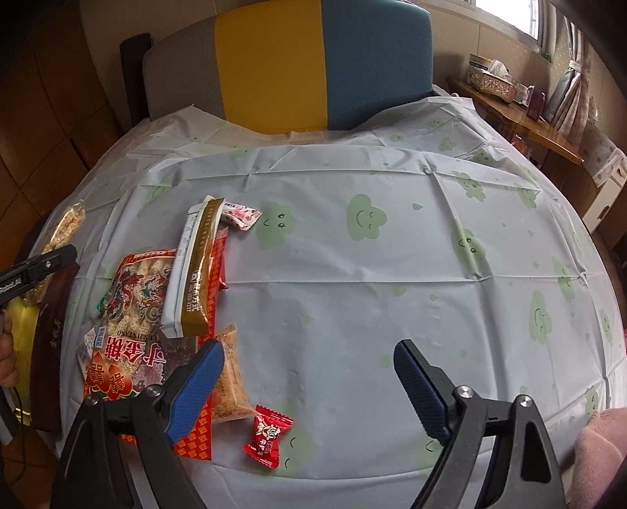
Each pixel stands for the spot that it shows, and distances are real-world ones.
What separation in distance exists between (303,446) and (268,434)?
29 millimetres

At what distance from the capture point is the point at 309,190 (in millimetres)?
283

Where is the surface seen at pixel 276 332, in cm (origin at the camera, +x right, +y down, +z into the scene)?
(-2.6, 4.9, 19.6)

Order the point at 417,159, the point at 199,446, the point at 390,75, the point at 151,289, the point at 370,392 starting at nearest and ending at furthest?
1. the point at 199,446
2. the point at 370,392
3. the point at 151,289
4. the point at 417,159
5. the point at 390,75

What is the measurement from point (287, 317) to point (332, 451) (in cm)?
11.6

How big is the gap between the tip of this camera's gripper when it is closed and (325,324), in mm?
69

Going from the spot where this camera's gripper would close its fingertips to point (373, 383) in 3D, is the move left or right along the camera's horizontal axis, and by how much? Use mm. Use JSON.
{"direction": "right", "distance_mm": 49}

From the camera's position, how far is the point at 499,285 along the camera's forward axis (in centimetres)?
19.6

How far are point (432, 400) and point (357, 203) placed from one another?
0.236 m

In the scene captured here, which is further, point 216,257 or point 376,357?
point 216,257

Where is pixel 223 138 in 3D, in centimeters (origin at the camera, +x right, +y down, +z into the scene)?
(-25.9, -41.5, 62.6)

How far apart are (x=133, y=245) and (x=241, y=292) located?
184 millimetres

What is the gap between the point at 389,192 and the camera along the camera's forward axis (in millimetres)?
274

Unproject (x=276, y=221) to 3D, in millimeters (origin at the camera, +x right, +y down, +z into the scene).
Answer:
(-34, -57, 260)

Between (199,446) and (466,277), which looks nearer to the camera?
(199,446)

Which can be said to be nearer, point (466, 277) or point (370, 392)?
point (370, 392)

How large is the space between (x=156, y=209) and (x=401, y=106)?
0.748m

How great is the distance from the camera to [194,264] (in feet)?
0.630

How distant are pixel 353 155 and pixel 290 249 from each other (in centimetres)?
18.8

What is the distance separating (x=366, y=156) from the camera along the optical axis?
0.315m

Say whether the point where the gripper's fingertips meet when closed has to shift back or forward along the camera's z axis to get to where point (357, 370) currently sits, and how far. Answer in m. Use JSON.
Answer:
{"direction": "forward", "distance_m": 0.045}

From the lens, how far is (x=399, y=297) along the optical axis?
0.204 m

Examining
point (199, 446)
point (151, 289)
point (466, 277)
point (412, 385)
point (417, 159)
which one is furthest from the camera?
point (417, 159)

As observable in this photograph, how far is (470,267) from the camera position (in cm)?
21.1

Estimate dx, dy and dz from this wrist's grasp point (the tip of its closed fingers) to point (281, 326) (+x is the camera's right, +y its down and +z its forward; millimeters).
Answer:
(-23, 8, 69)

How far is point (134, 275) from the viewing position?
194mm

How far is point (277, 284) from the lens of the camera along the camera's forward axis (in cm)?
22.0
